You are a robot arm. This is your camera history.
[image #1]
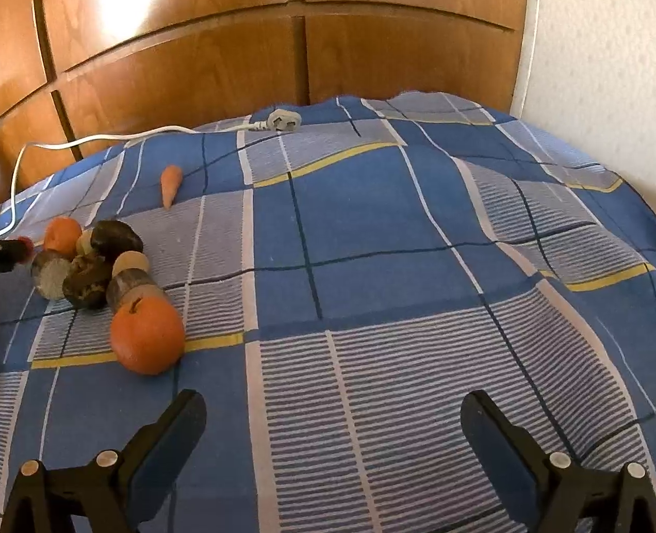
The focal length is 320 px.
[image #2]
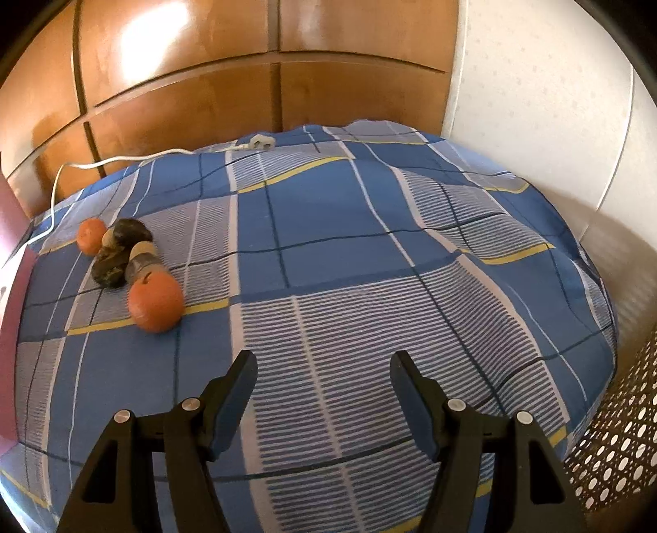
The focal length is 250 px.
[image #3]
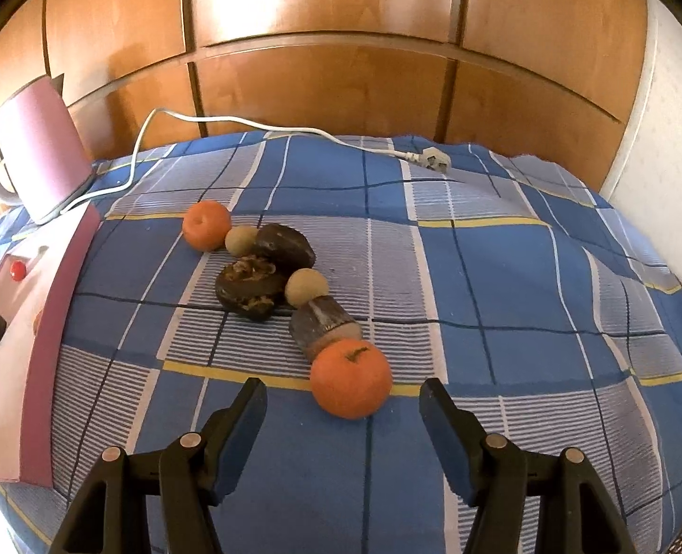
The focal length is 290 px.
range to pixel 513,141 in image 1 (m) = 0.347
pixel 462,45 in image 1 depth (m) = 0.397
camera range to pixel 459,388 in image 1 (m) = 0.130
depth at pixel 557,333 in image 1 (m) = 0.136
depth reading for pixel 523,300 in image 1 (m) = 0.162
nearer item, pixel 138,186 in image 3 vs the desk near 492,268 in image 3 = desk near 492,268 in image 3
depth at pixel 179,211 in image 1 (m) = 0.247
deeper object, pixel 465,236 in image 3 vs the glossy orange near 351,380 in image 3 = pixel 465,236 in image 3
